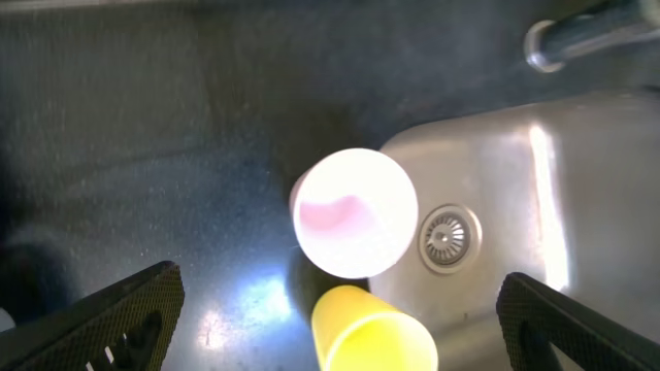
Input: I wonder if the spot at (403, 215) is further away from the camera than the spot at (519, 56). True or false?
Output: false
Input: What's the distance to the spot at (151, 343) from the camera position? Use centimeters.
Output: 8.5
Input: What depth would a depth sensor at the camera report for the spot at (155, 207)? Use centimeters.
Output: 24.3
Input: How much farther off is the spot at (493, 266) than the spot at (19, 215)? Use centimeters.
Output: 11.0
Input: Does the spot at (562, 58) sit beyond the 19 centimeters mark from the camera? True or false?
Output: true
